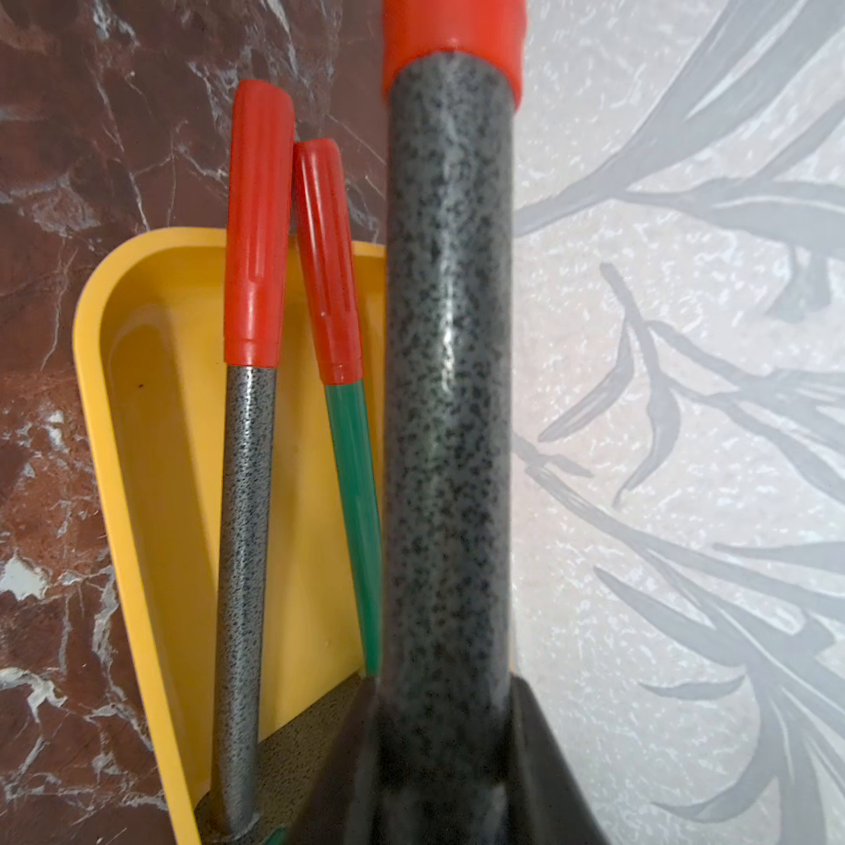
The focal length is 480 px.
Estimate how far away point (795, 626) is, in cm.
38.7
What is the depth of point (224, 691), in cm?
23.5
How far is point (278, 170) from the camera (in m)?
0.207
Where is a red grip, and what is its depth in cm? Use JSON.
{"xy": [265, 118], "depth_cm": 20.0}
